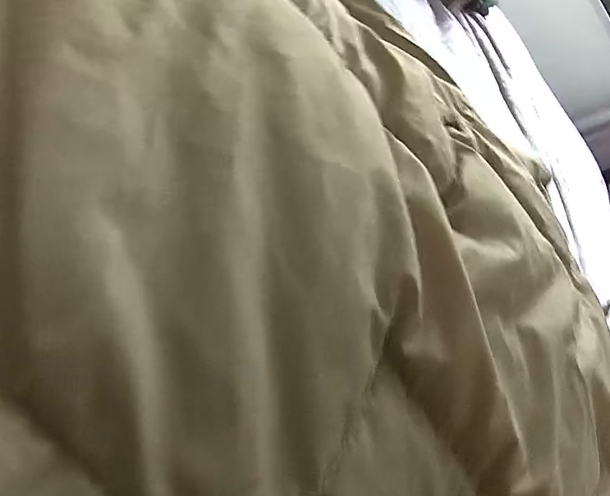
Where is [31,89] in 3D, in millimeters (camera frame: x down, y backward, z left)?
(-28, -71, 42)

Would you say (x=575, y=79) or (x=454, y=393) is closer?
(x=454, y=393)

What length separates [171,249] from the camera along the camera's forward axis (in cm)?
7.5

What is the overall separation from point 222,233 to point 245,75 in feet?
0.116

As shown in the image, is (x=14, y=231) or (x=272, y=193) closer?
(x=14, y=231)

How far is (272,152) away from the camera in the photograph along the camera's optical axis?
93mm

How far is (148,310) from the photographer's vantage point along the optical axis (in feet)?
0.228

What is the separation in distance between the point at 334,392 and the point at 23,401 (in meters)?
0.052

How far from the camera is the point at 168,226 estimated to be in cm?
7.6

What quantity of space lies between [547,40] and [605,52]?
227 mm

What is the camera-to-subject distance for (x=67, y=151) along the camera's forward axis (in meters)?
0.070

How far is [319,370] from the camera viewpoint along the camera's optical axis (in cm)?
8.5

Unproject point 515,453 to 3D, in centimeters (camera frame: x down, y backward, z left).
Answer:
(4.8, -11.1, -5.4)

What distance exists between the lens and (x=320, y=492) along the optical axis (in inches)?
3.17

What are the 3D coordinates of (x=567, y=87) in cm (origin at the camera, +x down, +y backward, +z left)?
(-63.2, -159.9, -92.9)

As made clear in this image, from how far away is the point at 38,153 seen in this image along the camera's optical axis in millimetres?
68

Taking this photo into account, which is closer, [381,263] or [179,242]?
[179,242]

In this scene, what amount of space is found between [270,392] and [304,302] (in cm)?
1.7

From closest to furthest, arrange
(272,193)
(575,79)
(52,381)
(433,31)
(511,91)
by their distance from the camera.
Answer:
(52,381)
(272,193)
(433,31)
(511,91)
(575,79)

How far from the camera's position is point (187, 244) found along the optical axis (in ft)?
0.253

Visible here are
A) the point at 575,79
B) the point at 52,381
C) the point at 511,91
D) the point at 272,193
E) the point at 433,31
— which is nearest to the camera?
the point at 52,381

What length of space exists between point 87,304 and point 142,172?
0.024m

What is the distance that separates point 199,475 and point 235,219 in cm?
4.1
